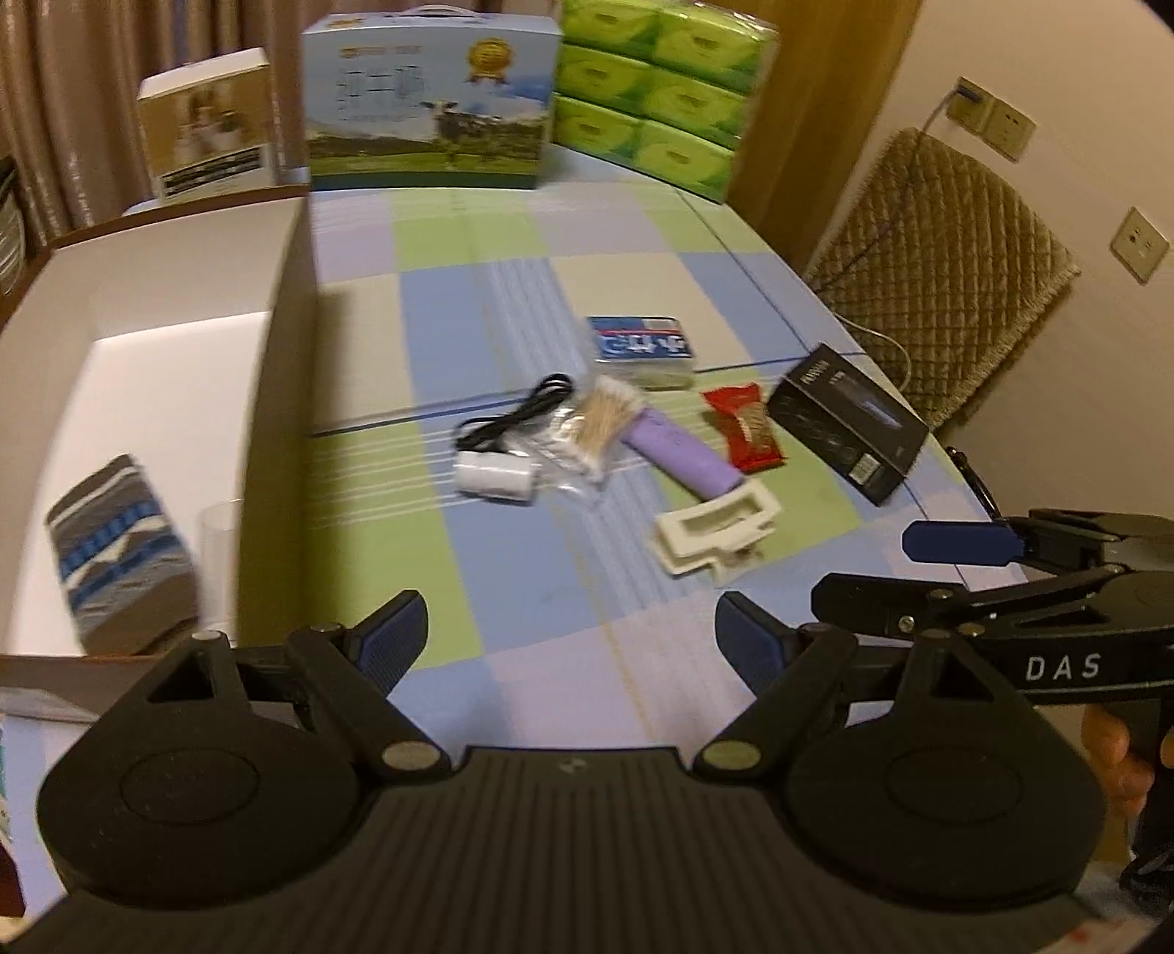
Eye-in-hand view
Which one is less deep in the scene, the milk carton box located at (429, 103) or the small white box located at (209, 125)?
The small white box.
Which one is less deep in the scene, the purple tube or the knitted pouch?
The knitted pouch.
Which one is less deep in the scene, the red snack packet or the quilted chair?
The red snack packet.
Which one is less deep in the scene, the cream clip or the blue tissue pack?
The cream clip.
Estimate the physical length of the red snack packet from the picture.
6.6cm.
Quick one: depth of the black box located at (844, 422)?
37.0cm.
